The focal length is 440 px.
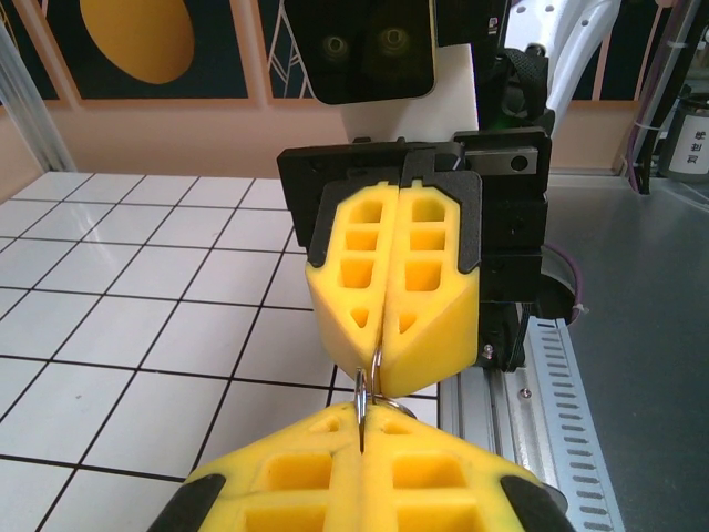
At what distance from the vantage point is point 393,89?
0.15 m

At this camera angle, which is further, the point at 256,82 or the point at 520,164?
the point at 256,82

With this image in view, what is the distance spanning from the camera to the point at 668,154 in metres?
0.64

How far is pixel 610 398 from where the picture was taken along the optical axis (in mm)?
390

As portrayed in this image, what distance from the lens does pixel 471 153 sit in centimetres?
16.1

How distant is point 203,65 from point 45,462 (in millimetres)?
589

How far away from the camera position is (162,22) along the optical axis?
0.66 meters

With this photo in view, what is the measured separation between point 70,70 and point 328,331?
844 mm

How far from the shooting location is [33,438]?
1.268 ft

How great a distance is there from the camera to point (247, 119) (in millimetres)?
740

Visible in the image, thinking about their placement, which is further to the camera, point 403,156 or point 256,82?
point 256,82

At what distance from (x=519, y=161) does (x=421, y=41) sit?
5.7cm

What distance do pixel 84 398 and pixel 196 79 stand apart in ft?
1.72

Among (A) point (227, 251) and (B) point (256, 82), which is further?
(B) point (256, 82)

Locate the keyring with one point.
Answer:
(369, 388)

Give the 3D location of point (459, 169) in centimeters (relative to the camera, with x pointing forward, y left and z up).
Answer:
(14.8, -3.6, 3.3)

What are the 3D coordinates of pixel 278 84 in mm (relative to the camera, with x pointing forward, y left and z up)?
(699, 118, 294)

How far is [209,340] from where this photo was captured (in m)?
0.47
